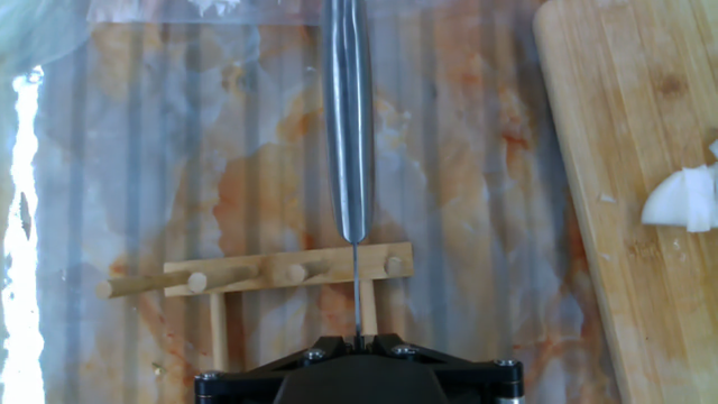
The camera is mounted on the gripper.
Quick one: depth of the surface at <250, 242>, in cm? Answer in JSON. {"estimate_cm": 33.3}
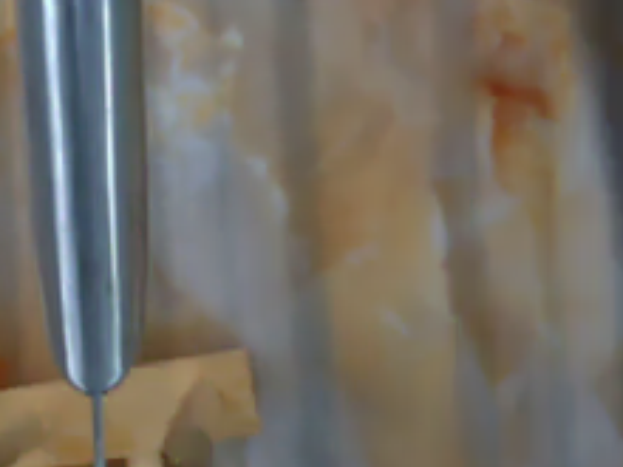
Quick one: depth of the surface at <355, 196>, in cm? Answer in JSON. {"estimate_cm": 32.6}
